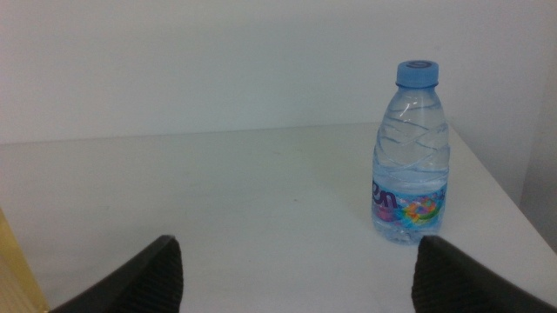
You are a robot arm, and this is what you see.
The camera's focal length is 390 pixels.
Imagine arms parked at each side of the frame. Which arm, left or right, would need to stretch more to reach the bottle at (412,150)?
left

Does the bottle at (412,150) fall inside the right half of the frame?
yes

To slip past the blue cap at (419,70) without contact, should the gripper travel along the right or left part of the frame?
left

